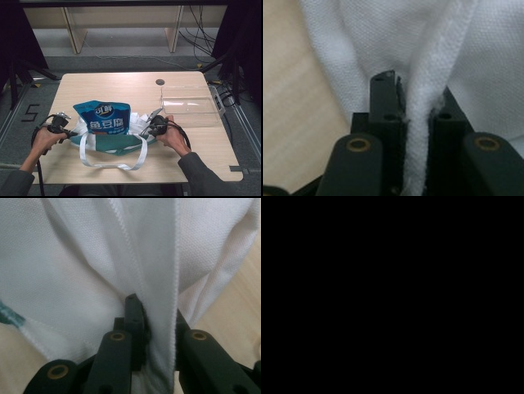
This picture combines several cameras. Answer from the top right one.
pixel (280, 175) depth value (centimetres) = 10.7
nearest to cam (pixel (478, 42)|pixel (323, 153)) = pixel (478, 42)
distance pixel (383, 129) to pixel (280, 175) (centimetres) = 5.1
